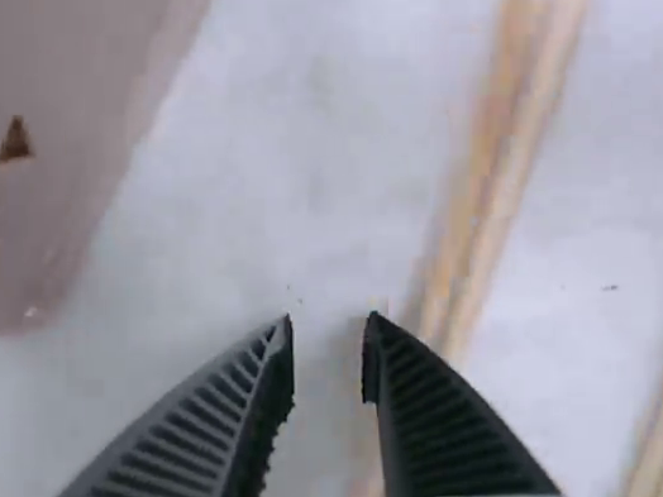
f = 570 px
Estimate the camera's range to pixel (151, 190). Around 13.6cm.
Pixel (325, 440) — depth? Around 14.5cm.
What's the distance to pixel (232, 152) from the camera position? Around 13.1cm.
Which one is deeper in the image, pixel (525, 478) or pixel (528, 296)? Pixel (528, 296).
How far is pixel (232, 152) located from pixel (657, 223)? Around 9.5cm.
